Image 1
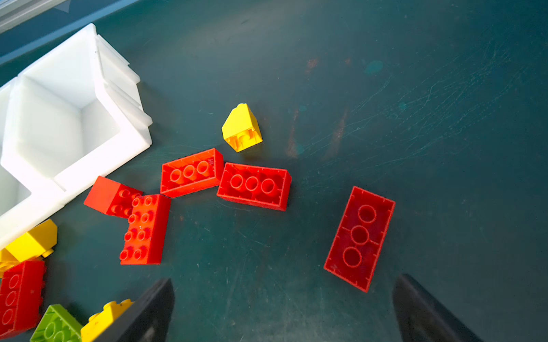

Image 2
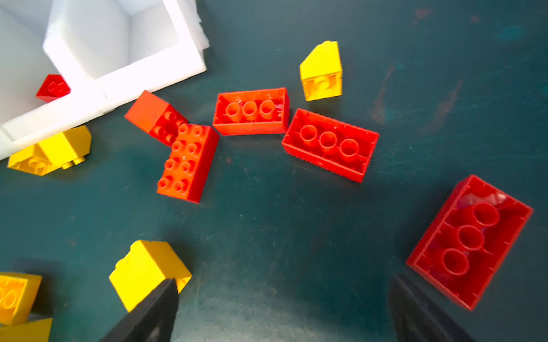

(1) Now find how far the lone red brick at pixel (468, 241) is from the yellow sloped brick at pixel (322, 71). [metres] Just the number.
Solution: 0.143
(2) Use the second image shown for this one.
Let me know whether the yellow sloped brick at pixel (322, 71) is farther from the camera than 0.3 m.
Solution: no
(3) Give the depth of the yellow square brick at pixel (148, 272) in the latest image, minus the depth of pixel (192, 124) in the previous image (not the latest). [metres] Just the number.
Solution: -0.125
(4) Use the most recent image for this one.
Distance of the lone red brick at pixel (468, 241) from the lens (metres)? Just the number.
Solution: 0.137
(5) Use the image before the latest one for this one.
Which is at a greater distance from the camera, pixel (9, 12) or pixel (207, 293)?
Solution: pixel (9, 12)
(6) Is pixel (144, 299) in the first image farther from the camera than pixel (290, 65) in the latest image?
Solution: no
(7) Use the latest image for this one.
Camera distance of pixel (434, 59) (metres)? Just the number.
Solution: 0.192
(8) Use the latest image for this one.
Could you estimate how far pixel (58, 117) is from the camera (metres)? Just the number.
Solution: 0.238
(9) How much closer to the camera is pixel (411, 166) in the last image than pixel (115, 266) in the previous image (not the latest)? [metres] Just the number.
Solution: 0.081
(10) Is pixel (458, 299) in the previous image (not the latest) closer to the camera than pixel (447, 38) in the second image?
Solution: yes
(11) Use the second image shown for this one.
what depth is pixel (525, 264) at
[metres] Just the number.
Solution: 0.141
